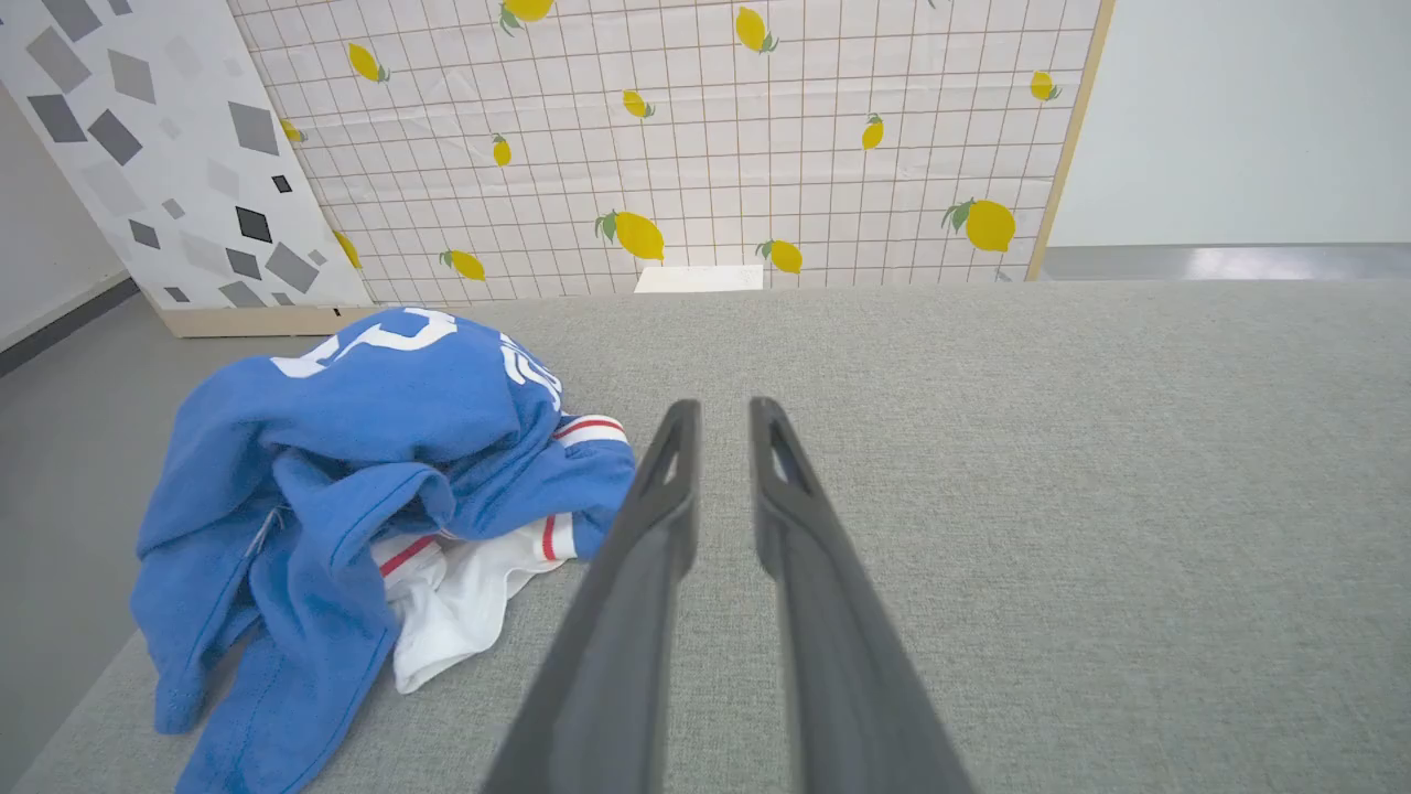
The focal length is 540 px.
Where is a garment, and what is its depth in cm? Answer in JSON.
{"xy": [365, 473], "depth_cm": 19.8}
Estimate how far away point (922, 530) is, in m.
0.241
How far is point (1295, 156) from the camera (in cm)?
91.6
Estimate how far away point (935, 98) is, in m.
0.771
